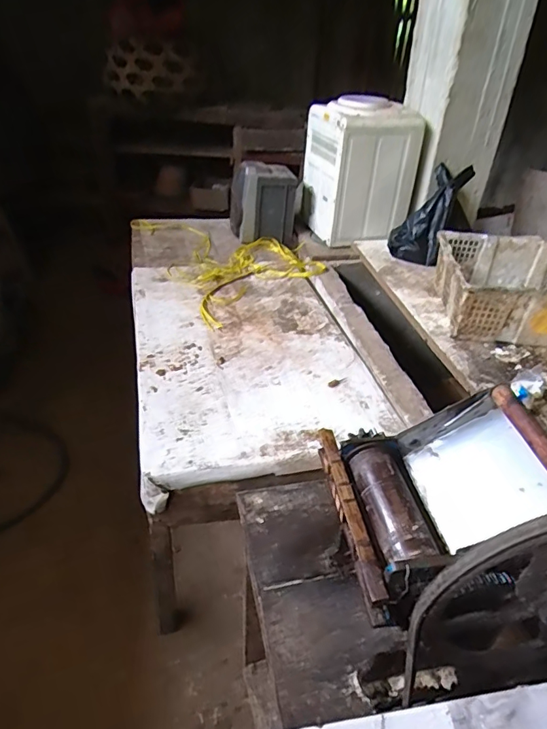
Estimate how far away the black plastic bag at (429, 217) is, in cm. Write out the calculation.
Edge pixels: (472, 166), (406, 261)
Actual span ≈ 37.5 cm
Apparent span = √((472 - 406)² + (261 - 166)²) = 116 px
Focal length ≈ 470 px
Distance from the camera = focal length × actual span / apparent span = 470 × 37.5 / 116 = 151.9 cm
